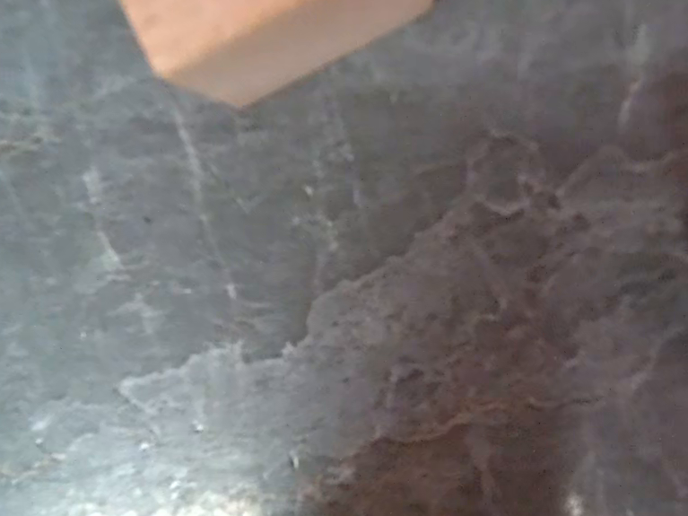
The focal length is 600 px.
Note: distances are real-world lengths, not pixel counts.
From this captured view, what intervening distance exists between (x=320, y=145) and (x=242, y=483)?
5.0 centimetres

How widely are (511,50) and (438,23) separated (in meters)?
0.01

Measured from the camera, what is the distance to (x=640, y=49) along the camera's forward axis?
0.269 feet

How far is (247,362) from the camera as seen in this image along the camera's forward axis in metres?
0.09

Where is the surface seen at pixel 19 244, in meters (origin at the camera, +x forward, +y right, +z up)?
(0.094, -0.048, 0.001)

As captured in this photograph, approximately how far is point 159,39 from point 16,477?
7.4 cm

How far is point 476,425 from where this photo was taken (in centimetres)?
9.0

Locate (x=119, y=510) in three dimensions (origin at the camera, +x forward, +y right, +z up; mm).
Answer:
(98, -36, -38)

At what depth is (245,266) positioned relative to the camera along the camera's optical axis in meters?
0.09

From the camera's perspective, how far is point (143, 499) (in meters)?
0.10

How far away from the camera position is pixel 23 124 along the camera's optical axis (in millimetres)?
92

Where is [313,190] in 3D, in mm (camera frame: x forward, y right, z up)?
(89, -4, 9)

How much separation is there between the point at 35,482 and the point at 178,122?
0.06 meters

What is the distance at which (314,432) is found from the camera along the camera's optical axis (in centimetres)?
9.3

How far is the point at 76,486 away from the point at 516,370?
0.07 metres

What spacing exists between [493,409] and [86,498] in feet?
0.22

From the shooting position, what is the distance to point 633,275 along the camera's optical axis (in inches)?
3.36

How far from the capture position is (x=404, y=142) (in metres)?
0.09
